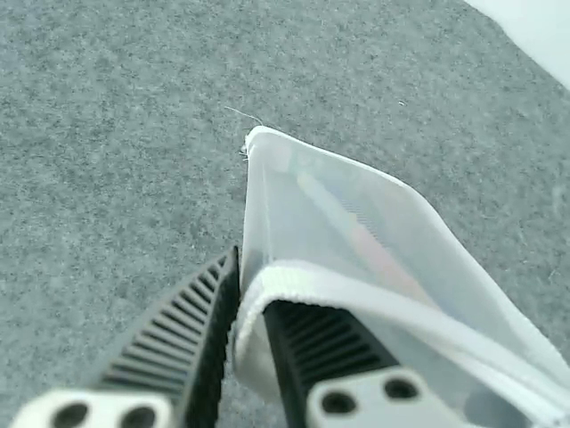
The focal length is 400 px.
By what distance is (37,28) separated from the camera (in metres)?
0.278

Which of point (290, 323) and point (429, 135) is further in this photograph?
point (429, 135)

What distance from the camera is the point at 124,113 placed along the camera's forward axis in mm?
283

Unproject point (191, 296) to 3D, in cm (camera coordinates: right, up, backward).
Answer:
(-2.5, -2.1, -10.7)

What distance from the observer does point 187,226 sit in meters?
0.273

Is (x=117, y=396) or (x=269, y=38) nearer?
(x=117, y=396)

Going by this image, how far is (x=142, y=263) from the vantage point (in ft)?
0.846

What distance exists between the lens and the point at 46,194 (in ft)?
0.817

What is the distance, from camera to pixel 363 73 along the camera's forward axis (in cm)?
35.1

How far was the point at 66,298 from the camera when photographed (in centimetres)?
23.8

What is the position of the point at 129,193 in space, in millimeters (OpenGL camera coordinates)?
(-103, 16, -269)

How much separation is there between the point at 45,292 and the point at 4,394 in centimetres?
5.7

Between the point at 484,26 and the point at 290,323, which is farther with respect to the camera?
the point at 484,26

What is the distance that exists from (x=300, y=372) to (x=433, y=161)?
0.290 m

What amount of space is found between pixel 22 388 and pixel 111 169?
0.448ft

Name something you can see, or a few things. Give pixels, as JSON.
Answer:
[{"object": "pouch", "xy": [374, 232]}]

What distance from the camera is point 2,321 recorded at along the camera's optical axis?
22.4 cm

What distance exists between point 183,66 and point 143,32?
39 mm
